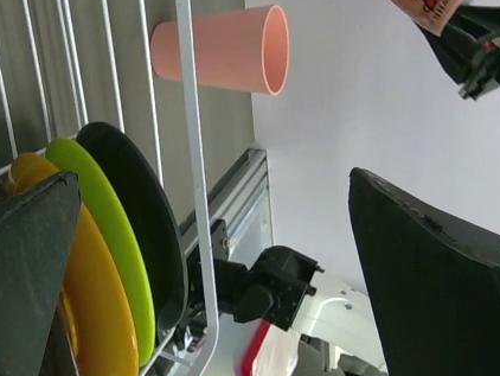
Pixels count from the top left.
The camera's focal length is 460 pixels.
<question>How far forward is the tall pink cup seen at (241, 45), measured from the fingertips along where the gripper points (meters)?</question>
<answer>0.25 meters or so.</answer>
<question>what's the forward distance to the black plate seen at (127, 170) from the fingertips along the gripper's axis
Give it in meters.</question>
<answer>Estimated 0.07 meters.</answer>
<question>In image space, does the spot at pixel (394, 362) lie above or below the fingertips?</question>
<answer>The spot at pixel (394, 362) appears below the fingertips in the camera image.</answer>
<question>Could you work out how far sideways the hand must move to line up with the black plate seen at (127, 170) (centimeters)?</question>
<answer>It comes to 5 centimeters left.</answer>
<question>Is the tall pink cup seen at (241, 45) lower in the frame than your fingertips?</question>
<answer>No.</answer>
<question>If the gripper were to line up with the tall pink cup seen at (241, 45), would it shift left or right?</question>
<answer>That's right.</answer>
